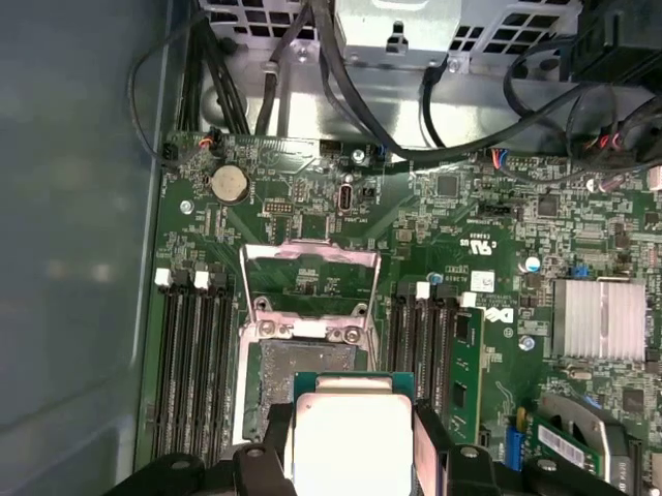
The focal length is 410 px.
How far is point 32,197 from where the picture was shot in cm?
13.2

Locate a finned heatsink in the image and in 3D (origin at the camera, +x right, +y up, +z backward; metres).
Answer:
(605,315), at (0.147, -0.034, -0.216)

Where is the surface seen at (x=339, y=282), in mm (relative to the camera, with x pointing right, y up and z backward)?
(6, -17, -229)

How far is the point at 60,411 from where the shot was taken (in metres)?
0.159

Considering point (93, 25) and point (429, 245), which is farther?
point (429, 245)

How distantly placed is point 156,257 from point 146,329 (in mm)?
40

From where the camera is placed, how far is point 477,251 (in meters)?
0.231

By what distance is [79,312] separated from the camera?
6.56 inches

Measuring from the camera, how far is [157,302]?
22.4cm

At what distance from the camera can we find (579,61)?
0.179 m

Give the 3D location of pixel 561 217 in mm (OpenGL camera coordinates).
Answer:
(132, 20, -232)

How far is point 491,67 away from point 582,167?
0.085 meters

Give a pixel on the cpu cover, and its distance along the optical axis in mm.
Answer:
(311, 253), 229 mm

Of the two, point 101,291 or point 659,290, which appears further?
point 659,290

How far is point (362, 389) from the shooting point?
0.152m

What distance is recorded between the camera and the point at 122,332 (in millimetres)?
205

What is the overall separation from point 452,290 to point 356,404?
0.338ft

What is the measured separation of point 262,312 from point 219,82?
0.140 m

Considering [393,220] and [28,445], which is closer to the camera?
[28,445]
